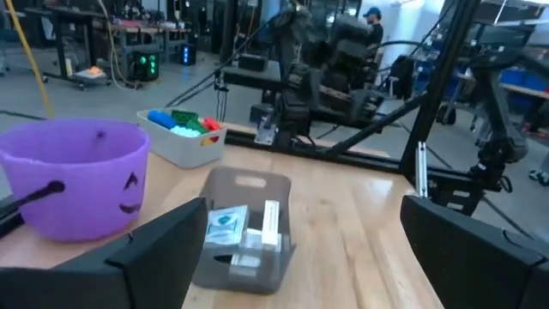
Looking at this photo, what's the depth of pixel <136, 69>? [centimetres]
Approximately 442.8 centimetres
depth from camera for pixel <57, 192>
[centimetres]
Approximately 32.0 centimetres
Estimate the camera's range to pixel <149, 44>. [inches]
Approximately 186.5 inches
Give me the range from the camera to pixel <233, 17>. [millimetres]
Approximately 1107 millimetres
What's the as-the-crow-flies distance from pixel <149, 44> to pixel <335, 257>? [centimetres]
Approximately 529.3 centimetres
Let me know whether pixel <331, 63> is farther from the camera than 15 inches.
Yes
